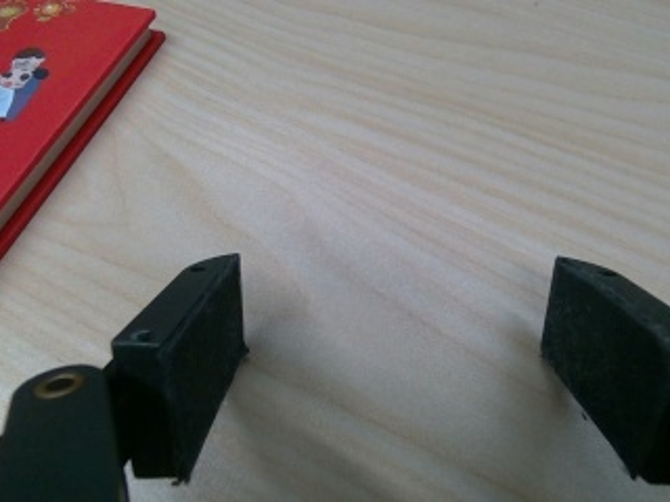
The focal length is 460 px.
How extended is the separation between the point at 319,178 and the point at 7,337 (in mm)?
86

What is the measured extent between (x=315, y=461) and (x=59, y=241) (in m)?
0.087

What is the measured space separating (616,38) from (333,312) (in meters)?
0.144

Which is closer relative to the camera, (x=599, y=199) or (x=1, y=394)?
(x=1, y=394)

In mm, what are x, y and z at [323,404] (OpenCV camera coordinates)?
(-2, 33, 99)

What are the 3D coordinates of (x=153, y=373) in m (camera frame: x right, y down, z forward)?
(-0.022, 0.015, 0.055)

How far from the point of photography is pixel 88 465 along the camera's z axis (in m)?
0.042

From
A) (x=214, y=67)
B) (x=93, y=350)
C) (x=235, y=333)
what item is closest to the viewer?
(x=235, y=333)

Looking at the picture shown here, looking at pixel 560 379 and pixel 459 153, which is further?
pixel 459 153

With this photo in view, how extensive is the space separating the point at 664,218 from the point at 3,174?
176 mm

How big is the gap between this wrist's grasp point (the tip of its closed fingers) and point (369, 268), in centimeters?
0.5

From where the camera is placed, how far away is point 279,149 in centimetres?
13.6

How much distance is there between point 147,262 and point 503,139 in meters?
0.107

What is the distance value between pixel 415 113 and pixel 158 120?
8.1cm

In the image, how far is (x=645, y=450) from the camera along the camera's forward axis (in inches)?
2.44

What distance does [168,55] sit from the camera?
0.159 m

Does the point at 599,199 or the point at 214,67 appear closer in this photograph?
the point at 599,199

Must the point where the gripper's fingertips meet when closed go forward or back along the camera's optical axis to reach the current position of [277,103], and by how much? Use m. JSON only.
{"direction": "forward", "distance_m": 0.034}

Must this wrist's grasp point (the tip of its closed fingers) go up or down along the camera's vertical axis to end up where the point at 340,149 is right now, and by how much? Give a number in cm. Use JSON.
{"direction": "up", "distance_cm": 3.7}

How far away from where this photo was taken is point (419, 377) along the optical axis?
101mm

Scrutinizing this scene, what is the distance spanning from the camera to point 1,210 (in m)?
0.117

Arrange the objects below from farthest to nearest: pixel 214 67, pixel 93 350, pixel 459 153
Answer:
1. pixel 214 67
2. pixel 459 153
3. pixel 93 350

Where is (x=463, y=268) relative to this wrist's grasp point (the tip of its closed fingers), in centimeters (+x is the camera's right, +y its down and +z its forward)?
(2.0, -0.2, 0.2)

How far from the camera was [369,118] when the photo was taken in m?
0.142

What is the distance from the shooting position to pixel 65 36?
0.483 feet

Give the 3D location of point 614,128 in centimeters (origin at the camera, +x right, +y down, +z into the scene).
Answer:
(8.6, -3.8, 13.7)

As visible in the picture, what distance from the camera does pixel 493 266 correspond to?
0.114 metres
